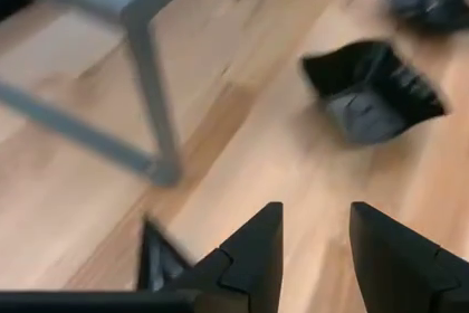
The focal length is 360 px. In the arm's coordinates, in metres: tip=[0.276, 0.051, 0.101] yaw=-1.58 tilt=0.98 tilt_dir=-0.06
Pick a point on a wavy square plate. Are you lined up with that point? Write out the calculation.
Wavy square plate: at (373, 91)
Going straight down, the gripper lands at: (289, 310)
Offset right in the picture ≈ 0.068 m
Offset up in the picture ≈ 0.169 m
Picture right, in the arm's axes = (cos(yaw), sin(yaw)) = (cos(-1.58), sin(-1.58)) = (-0.009, -1.000)
Picture up, in the arm's axes = (-sin(yaw), cos(yaw)) = (1.000, -0.009)
Move = offset right × picture right + offset up × picture up = 0.068 × (-0.009, -1.000) + 0.169 × (1.000, -0.009) = (0.168, -0.070) m
Target = tip + move = (0.276, 0.051) + (0.168, -0.070) = (0.444, -0.019) m
Length of the move = √(0.168² + (-0.070)²) = 0.182 m
Lined up (within 0.02 m)? 0.182 ≥ 0.02, so no
